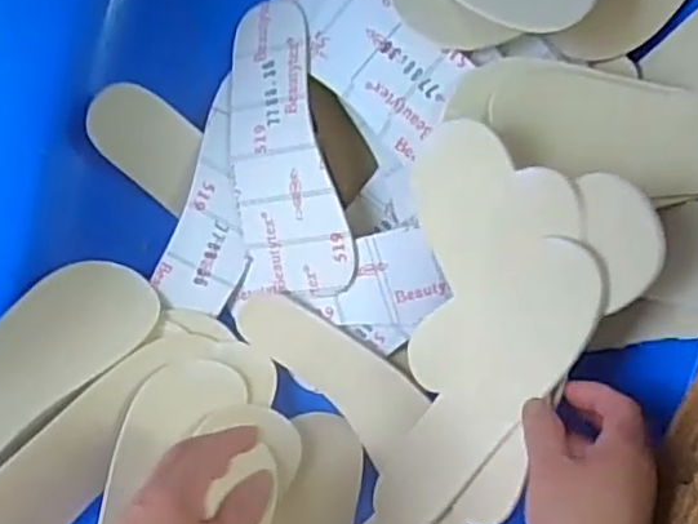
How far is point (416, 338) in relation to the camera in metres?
0.567

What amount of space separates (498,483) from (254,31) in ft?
1.185

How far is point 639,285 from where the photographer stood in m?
0.419

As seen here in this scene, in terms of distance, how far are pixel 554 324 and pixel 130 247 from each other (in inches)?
12.37

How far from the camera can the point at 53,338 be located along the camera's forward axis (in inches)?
20.57

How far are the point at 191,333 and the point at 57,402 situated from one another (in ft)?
0.369

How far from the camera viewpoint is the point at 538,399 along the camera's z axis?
18.36 inches

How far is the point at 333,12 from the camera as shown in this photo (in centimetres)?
56.0

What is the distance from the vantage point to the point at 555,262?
0.469 m

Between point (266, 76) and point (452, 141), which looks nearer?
point (452, 141)

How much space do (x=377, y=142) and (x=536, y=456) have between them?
24.9cm

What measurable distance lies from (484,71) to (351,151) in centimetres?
11.3

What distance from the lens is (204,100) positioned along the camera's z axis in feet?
1.884

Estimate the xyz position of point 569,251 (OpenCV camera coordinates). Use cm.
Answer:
(12.8, -0.6, 46.1)

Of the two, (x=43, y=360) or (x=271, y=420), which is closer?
(x=43, y=360)

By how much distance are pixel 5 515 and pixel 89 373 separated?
111 millimetres

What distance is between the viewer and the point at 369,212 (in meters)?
0.578

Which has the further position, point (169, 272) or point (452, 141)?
point (169, 272)

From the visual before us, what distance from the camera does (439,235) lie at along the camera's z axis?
542mm

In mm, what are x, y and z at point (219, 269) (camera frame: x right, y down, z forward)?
(-97, 5, 579)

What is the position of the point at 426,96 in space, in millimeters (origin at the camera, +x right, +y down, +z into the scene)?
(52, -112, 536)
